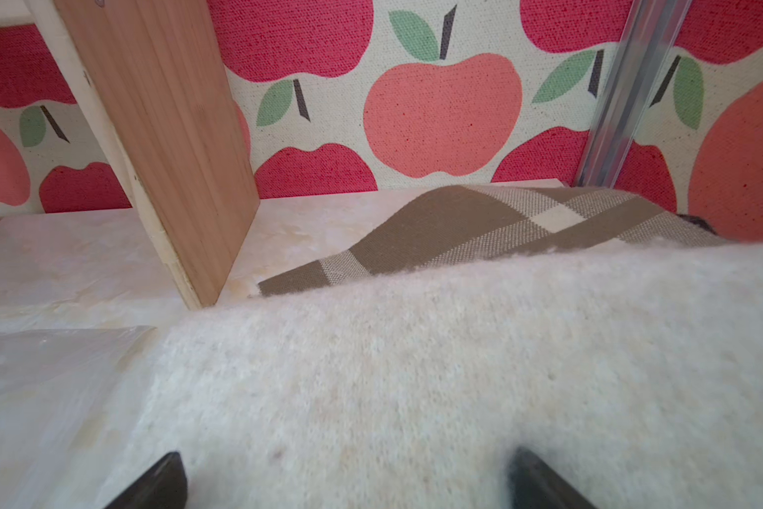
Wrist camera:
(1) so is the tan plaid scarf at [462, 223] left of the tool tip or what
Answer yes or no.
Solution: No.
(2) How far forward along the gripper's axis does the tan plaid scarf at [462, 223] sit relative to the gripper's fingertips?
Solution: Roughly 19.3 cm.
